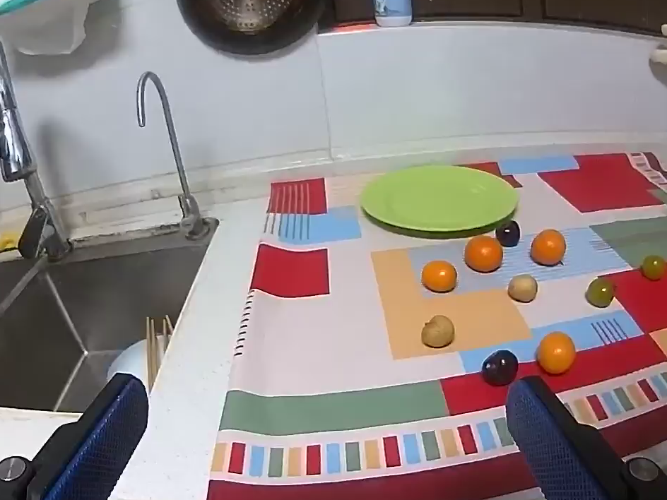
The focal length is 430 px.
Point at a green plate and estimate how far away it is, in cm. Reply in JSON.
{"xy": [428, 200], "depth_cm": 60.1}
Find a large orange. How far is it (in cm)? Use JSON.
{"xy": [550, 248], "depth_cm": 41.8}
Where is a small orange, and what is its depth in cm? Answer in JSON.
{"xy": [482, 251], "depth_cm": 42.9}
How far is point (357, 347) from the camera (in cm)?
36.8
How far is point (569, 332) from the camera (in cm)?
34.1
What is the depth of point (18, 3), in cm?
41.5
